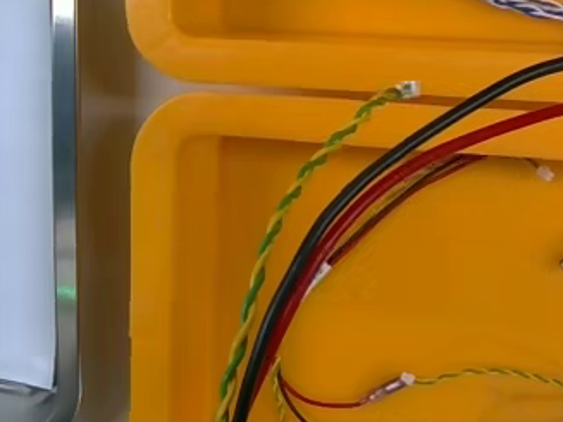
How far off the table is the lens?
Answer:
Approx. 0.297 meters
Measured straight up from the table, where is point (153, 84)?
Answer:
Approx. 0.000 meters
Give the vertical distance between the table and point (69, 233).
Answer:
Approx. 0.034 meters
